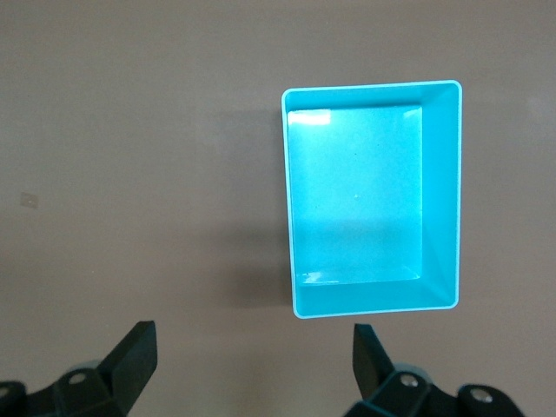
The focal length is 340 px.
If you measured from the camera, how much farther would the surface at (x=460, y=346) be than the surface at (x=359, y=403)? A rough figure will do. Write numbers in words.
Fifty-two centimetres
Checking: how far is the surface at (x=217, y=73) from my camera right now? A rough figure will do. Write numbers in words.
Fifty-three centimetres
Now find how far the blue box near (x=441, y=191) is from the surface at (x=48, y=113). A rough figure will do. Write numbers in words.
Sixty-four centimetres
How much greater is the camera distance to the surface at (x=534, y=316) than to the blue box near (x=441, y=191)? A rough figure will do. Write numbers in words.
Eight centimetres
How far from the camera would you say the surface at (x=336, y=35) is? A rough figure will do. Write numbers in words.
Fifty-three centimetres
